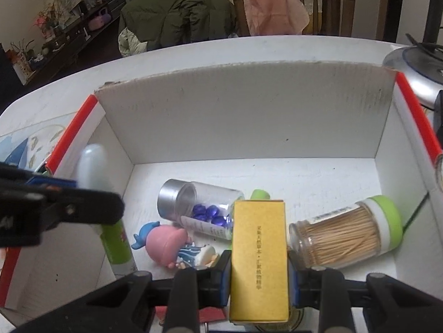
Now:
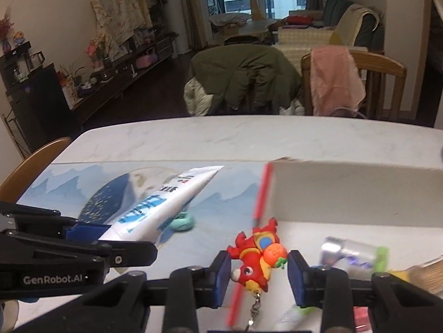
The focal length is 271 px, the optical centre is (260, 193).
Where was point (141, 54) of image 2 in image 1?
[93, 16]
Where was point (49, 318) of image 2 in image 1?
on the gripper
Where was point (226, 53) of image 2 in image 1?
out of view
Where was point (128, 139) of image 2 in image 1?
[38, 102]
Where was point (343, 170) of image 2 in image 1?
[179, 82]
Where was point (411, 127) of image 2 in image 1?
[344, 39]
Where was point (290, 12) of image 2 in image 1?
out of view
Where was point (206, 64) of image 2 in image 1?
[136, 11]
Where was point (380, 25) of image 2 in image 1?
out of view
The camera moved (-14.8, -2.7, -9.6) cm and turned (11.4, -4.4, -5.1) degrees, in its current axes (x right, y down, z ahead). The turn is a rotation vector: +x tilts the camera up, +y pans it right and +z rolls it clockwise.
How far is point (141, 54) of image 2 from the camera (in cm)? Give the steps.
Match in image 1: (93, 16)
Lens distortion: too large to triangulate
Estimated depth: about 336.0 cm
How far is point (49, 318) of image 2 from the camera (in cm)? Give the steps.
Match in image 1: it moves with the camera, so can't triangulate
Estimated depth: about 4.9 cm
